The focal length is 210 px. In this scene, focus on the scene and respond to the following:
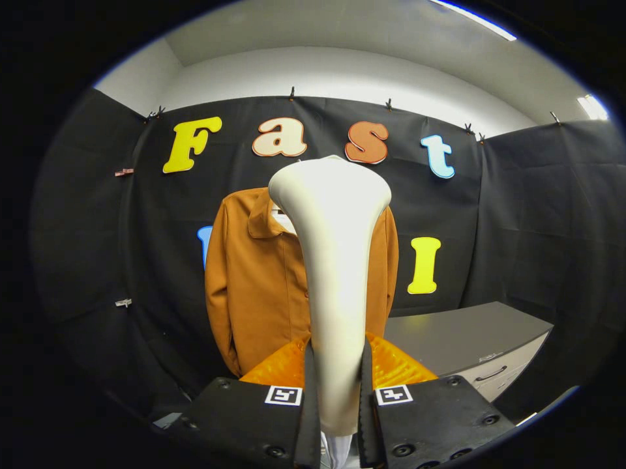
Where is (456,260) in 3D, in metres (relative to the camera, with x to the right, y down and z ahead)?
(0.724, 0.150, 0.904)

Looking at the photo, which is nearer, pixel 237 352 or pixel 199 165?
pixel 237 352

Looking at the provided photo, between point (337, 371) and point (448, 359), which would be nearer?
point (337, 371)

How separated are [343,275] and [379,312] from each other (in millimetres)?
374

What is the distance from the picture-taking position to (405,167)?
86.3 cm

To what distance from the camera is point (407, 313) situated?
0.894 m

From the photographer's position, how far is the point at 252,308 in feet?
1.347

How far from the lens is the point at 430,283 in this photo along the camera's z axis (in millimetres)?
897

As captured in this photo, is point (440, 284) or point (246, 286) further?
point (440, 284)

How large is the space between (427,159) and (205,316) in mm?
1296

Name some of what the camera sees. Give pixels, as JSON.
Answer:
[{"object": "strip light", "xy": [473, 17]}, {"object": "dark handle", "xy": [490, 374]}]

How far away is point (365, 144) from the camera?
84.9 cm

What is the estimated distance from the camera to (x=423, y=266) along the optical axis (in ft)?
2.918

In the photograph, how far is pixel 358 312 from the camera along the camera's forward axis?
10.8cm

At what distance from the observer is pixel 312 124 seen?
0.830 metres

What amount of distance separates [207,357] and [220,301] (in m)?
0.702

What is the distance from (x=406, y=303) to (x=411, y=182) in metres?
0.659

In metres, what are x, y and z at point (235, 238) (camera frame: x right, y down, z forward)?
(-0.161, 0.007, 0.419)
